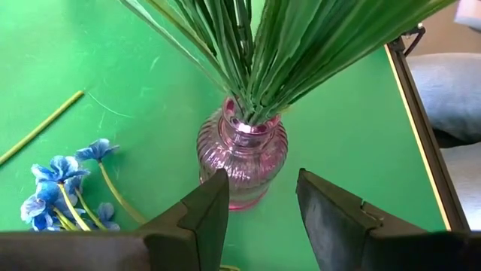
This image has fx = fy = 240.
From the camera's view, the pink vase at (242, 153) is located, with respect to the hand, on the left.
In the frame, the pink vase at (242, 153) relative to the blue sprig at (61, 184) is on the right.
